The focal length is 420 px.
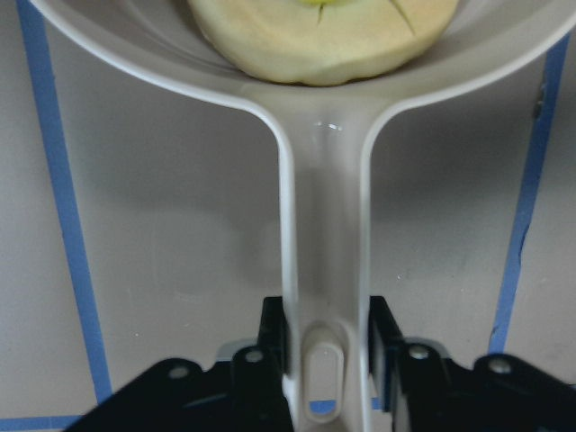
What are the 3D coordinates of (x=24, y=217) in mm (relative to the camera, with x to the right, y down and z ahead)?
(-134, 1, 208)

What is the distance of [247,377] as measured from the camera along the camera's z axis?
0.10 metres

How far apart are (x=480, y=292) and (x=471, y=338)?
3.2 cm

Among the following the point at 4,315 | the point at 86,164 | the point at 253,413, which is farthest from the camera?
the point at 4,315

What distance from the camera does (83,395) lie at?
0.808ft

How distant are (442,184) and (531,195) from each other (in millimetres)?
51

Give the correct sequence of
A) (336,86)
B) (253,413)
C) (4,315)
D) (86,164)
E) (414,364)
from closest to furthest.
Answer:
(253,413) → (414,364) → (336,86) → (86,164) → (4,315)

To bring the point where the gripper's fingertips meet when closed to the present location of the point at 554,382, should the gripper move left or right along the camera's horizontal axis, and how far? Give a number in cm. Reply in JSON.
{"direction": "right", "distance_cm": 4.9}

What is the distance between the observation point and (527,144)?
0.22m

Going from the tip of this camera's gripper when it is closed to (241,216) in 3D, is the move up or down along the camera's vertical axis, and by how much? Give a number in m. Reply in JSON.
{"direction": "up", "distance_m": 0.038}

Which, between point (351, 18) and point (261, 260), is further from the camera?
point (261, 260)

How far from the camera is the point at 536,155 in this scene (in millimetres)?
218

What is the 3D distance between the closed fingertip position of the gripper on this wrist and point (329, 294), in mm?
8

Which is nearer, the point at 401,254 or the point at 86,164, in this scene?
the point at 86,164

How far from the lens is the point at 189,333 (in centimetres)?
23.8

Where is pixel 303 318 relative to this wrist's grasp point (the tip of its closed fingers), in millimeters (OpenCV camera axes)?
(-8, 0, -2)

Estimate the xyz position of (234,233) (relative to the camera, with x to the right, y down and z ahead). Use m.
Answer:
(-0.032, 0.010, 0.219)

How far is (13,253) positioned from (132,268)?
5.9cm

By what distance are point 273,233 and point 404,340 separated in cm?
11.3

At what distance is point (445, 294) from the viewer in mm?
243

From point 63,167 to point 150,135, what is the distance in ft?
0.15

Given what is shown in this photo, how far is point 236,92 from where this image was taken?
0.16 meters

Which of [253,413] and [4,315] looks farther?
[4,315]

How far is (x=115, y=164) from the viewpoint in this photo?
0.664ft

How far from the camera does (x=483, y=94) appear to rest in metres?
0.21

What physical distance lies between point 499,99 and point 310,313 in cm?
14.2

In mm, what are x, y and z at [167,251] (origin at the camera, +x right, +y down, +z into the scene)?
(-67, 19, 220)
